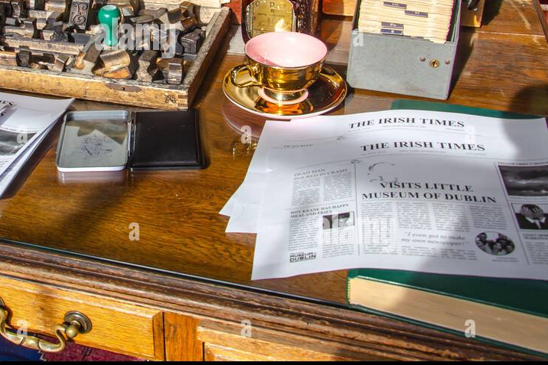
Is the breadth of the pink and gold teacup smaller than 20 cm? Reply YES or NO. YES.
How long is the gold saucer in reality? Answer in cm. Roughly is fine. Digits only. 13
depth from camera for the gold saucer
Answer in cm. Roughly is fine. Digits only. 106
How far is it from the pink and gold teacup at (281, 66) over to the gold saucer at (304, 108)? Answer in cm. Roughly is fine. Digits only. 6
